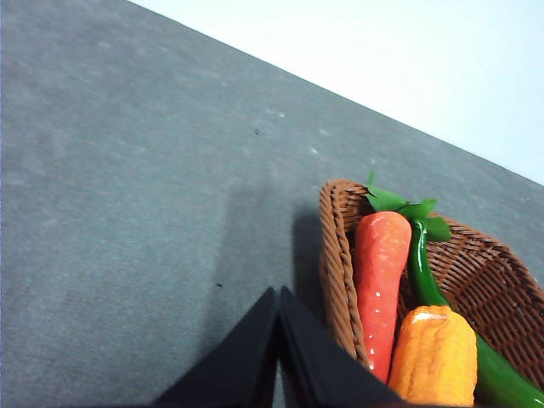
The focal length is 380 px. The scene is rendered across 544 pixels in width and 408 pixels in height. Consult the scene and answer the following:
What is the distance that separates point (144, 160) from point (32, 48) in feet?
0.664

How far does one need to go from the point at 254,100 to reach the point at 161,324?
391 millimetres

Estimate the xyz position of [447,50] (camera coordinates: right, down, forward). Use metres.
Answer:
(0.295, -0.274, 0.695)

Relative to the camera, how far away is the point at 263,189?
0.388 meters

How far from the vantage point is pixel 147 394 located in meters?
0.197

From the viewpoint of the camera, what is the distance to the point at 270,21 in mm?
678

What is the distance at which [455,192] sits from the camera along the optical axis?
1.952 feet

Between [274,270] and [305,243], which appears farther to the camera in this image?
[305,243]

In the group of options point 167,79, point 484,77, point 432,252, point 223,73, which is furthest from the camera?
point 484,77

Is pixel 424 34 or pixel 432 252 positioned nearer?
pixel 432 252

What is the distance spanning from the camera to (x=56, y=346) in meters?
0.197

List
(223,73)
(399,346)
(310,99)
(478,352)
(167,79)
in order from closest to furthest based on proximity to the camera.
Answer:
(399,346)
(478,352)
(167,79)
(223,73)
(310,99)

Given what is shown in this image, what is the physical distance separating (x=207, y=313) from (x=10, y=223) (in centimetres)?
13.4

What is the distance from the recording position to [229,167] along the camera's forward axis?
39.2cm

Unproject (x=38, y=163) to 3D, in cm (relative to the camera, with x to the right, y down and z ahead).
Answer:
(-18.2, -3.0, 28.9)

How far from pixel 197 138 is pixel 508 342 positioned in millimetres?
339

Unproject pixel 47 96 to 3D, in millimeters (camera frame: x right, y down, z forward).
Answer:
(-216, -98, 356)

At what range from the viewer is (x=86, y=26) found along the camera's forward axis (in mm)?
509

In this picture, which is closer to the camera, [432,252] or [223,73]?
[432,252]

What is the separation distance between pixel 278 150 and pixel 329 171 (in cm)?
6.9

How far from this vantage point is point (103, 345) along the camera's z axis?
0.679ft

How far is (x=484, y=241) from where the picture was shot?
35.1cm

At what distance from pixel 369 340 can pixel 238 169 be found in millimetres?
222
